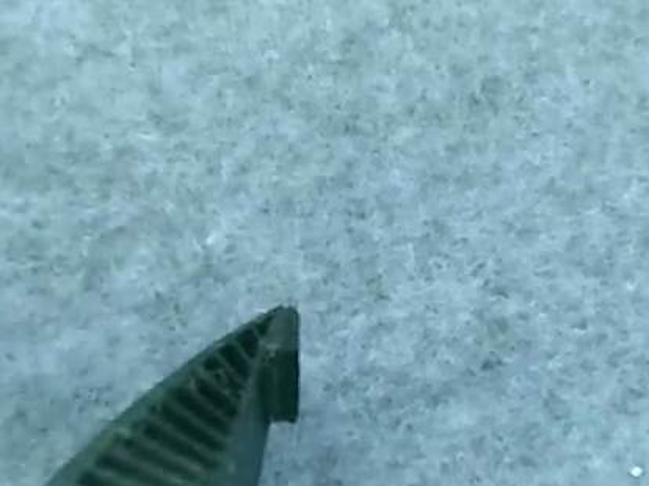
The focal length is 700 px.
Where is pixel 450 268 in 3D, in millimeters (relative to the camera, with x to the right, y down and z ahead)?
(24, 5, 136)

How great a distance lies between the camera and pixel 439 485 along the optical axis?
0.432ft

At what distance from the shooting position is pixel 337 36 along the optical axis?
0.142 metres

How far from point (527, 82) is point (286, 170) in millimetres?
52

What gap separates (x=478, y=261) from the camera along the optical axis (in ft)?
0.448

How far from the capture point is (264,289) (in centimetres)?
13.5

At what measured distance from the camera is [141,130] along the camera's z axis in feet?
0.456

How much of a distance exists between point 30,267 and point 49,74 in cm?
3.8

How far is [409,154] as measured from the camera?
0.456 ft

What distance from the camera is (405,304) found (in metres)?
0.136

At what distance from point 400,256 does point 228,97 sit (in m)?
0.046

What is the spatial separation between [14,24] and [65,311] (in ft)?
0.191

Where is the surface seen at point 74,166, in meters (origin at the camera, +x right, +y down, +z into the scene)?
(-0.048, -0.015, 0.138)

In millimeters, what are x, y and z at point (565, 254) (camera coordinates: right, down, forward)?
(47, 2, 136)

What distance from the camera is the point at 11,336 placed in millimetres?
134

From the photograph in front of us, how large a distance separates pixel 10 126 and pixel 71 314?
3.9cm

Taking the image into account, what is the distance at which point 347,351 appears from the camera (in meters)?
0.135

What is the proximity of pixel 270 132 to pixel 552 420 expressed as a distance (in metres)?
0.077
